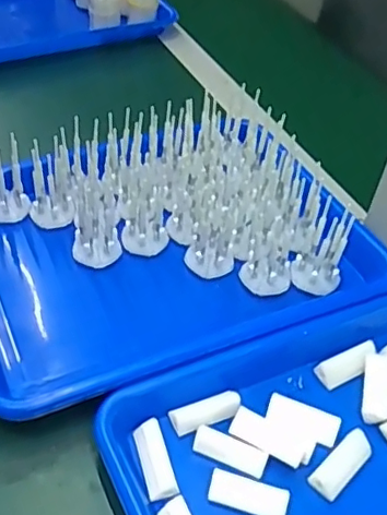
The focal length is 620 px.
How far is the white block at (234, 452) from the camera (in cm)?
38.8
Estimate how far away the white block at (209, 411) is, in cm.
40.9
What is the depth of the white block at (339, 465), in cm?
38.7
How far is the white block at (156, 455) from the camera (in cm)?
38.2
